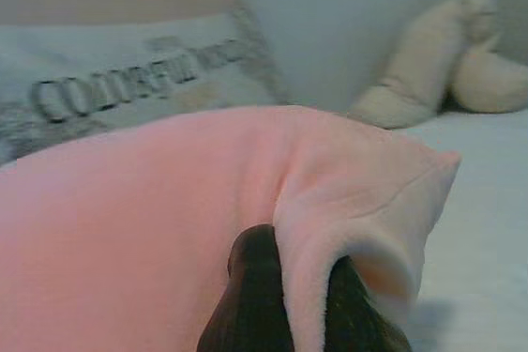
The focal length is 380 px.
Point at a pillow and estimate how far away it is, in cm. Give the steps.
Position in the image: (491, 83)
Endpoints: (462, 59), (523, 106)
Apparent span = √((523 − 462)² + (106 − 59)²) = 77 px
Actual span ≈ 18.8 cm
Depth = focal length × actual span / apparent span = 380 × 18.8 / 77 = 92.8 cm
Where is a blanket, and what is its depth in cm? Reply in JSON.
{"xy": [95, 241], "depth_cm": 10.7}
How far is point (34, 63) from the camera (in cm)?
50.9
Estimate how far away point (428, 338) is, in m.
0.378
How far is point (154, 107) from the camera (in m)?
0.693
